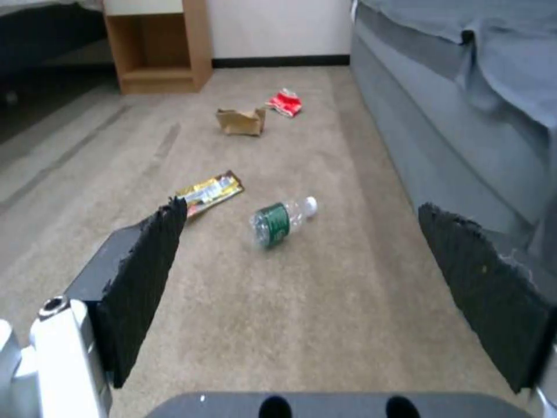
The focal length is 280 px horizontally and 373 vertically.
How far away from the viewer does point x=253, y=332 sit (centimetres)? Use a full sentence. The camera is separated from point x=253, y=332 by 47.7 cm.
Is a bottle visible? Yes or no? yes
